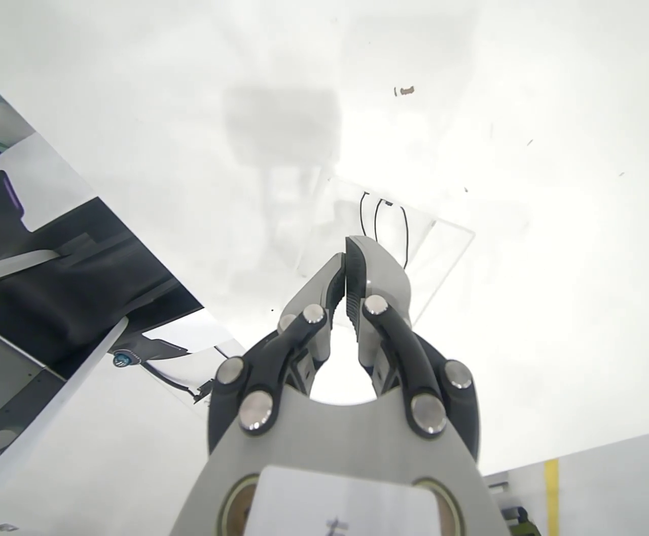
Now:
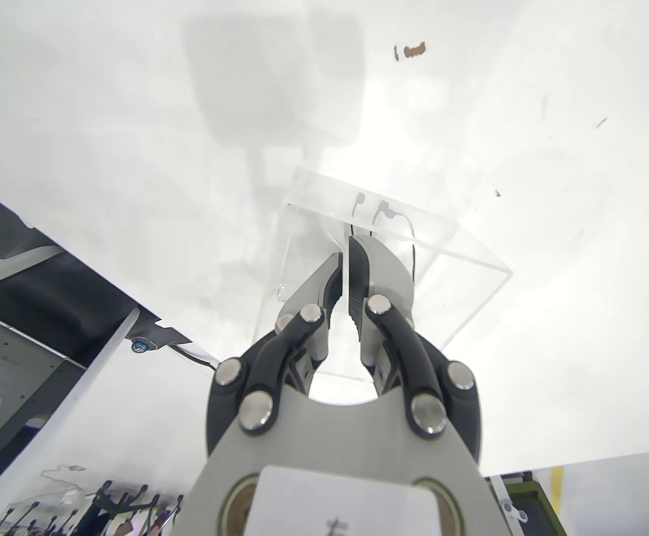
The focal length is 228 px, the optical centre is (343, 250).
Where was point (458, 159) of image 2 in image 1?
[437, 164]
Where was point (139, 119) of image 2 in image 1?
[210, 124]
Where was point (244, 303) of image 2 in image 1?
[263, 281]
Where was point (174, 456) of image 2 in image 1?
[136, 501]
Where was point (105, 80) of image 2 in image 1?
[191, 96]
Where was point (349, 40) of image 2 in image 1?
[365, 82]
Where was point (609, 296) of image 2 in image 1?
[558, 279]
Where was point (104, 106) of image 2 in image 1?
[186, 113]
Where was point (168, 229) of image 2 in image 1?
[212, 211]
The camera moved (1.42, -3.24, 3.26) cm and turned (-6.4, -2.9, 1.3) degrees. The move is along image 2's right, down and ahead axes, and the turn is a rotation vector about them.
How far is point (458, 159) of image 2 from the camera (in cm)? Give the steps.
Same point in image 1: (437, 164)
Lens distortion: small
Without the rotation = (437, 164) rotated by (6.4, 2.9, -1.3) degrees = (454, 129)
Parallax in y = 129 − 159 = -30 px
Pixels from centre = 129 − 250 = -121 px
Depth = (focal length × move down − pixels from centre × move ahead) ÷ parallax = (228 × (-3.24) − (-121) × 3.26) ÷ (-30) = (-738.72 − (-394.46)) ÷ (-30) = -344.26 ÷ (-30) = 11.5 cm
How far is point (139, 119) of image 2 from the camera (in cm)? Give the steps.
Same point in image 1: (210, 124)
Lens distortion: small
Without the rotation = (210, 124) rotated by (6.4, 2.9, -1.3) degrees = (213, 96)
Parallax in x = 213 − 139 = 74 px
Pixels from centre = 213 − 343 = -130 px
Depth = (focal length × move right − pixels from centre × move ahead) ÷ parallax = (228 × 1.42 − (-130) × 3.26) ÷ 74 = (323.76 − (-423.8)) ÷ 74 = 747.56 ÷ 74 = 10.1 cm
